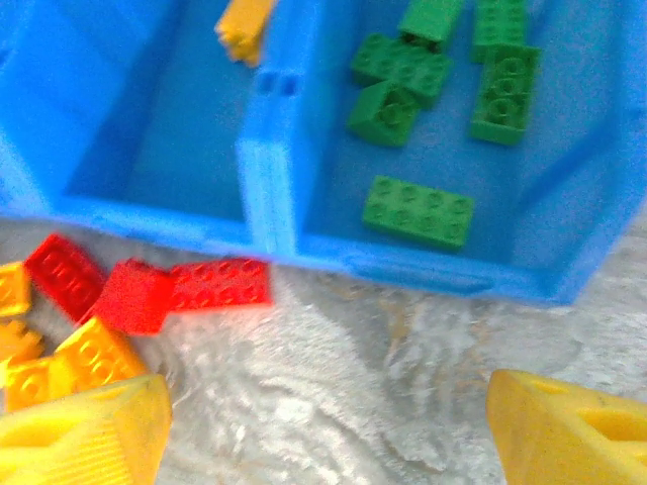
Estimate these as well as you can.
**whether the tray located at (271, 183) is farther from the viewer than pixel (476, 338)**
nope

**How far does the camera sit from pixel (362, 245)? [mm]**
~210mm

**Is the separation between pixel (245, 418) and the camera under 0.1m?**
nope

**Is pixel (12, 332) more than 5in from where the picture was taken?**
yep

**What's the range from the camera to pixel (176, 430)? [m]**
~0.25m

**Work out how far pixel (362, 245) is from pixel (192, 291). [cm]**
~12cm

